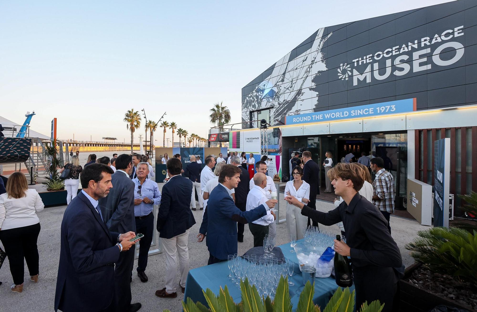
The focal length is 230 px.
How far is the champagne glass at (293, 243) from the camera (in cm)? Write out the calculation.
Edges: (293, 234), (293, 252)
Actual size ≈ 21.5 cm
Size in pixels = 252 - 234 = 18 px
Depth = focal length · actual size / size in pixels = 230 · 21.5 / 18 = 274.7 cm
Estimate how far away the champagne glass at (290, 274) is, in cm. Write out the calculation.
Edges: (290, 261), (291, 285)
Actual size ≈ 22.8 cm
Size in pixels = √((291 - 290)² + (285 - 261)²) = 24 px
Depth = focal length · actual size / size in pixels = 230 · 22.8 / 24 = 218.5 cm
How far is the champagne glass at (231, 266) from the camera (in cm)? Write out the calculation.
Edges: (231, 255), (231, 277)
Actual size ≈ 21.4 cm
Size in pixels = 277 - 255 = 22 px
Depth = focal length · actual size / size in pixels = 230 · 21.4 / 22 = 223.7 cm
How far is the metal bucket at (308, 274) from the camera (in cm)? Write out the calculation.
Edges: (304, 264), (304, 285)
Actual size ≈ 17.6 cm
Size in pixels = 285 - 264 = 21 px
Depth = focal length · actual size / size in pixels = 230 · 17.6 / 21 = 192.8 cm
